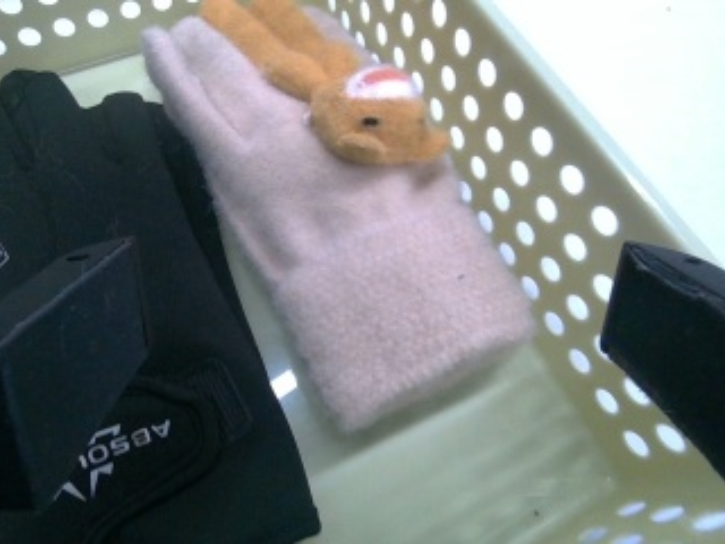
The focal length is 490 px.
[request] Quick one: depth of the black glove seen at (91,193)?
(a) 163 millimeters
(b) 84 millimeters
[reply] (a) 163 millimeters
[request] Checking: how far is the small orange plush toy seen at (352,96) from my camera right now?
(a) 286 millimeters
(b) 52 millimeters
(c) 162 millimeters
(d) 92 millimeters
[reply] (c) 162 millimeters
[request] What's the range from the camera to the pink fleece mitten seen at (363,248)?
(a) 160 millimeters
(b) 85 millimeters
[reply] (a) 160 millimeters
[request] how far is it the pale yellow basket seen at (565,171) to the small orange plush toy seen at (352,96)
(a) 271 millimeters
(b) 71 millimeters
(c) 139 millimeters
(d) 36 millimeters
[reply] (b) 71 millimeters
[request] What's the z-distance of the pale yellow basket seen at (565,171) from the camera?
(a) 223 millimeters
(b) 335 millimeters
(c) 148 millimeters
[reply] (c) 148 millimeters
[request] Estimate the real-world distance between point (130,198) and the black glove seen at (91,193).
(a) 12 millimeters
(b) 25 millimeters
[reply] (a) 12 millimeters
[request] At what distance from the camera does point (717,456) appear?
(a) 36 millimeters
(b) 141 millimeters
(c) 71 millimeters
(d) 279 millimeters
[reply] (c) 71 millimeters
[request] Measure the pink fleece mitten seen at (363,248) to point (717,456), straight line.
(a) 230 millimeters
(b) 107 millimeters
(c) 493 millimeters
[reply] (b) 107 millimeters
